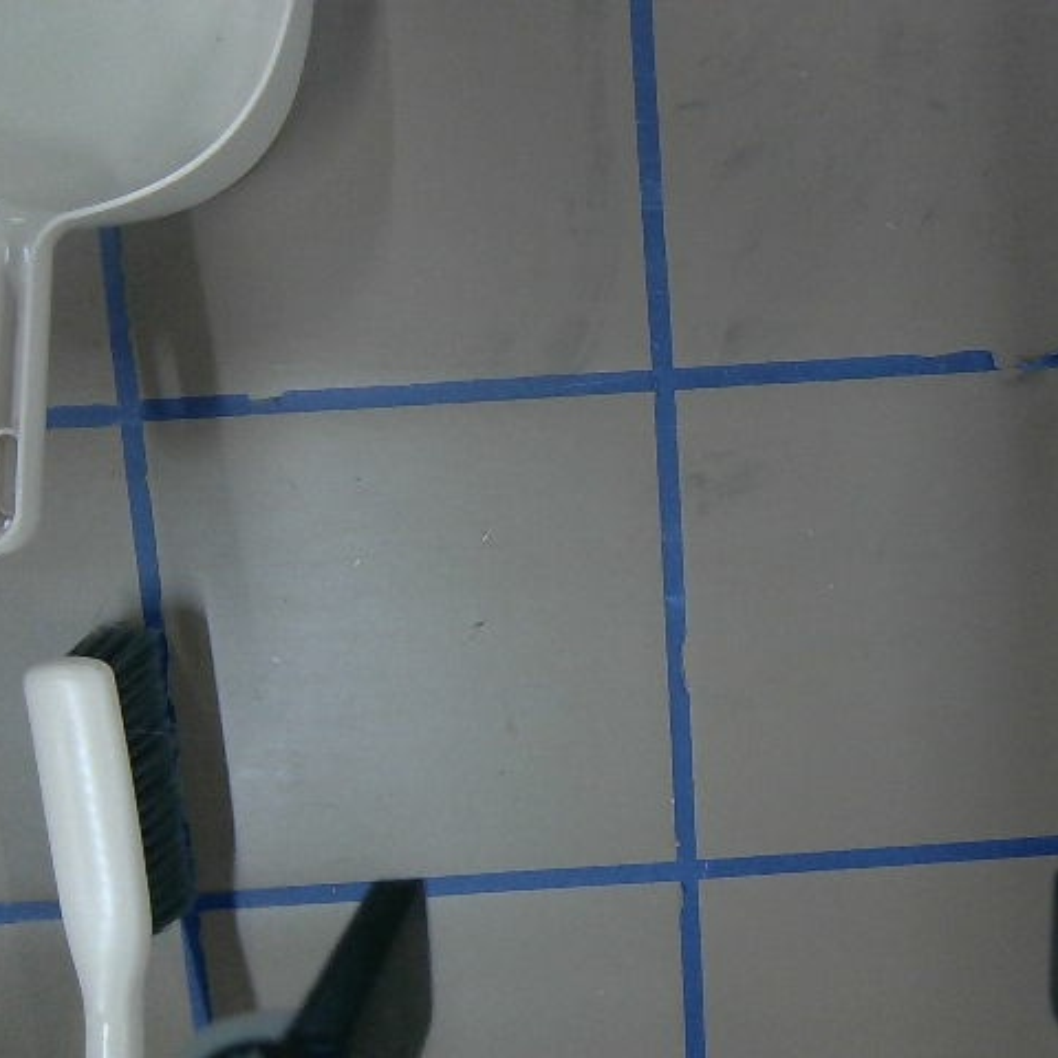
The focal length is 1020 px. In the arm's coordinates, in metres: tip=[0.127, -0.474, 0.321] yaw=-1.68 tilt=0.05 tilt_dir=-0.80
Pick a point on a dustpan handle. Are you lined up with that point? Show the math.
Dustpan handle: at (3, 331)
Spot straight below the gripper: (671, 609)
Error right in the picture ≈ -0.254 m
Error up in the picture ≈ 0.124 m
Picture right, in the arm's axes = (cos(yaw), sin(yaw)) = (cos(-1.68), sin(-1.68)) = (-0.109, -0.994)
Picture up, in the arm's axes = (-sin(yaw), cos(yaw)) = (0.994, -0.109)
Move = error right · picture right + error up · picture up = -0.254 · (-0.109, -0.994) + 0.124 · (0.994, -0.109) = (0.151, 0.239) m
New position = tip + move = (0.127, -0.474) + (0.151, 0.239) = (0.278, -0.235) m
Distance to move = √(0.151² + 0.239²) = 0.283 m
Lined up (within 0.02 m)? 0.283 ≥ 0.02, so no
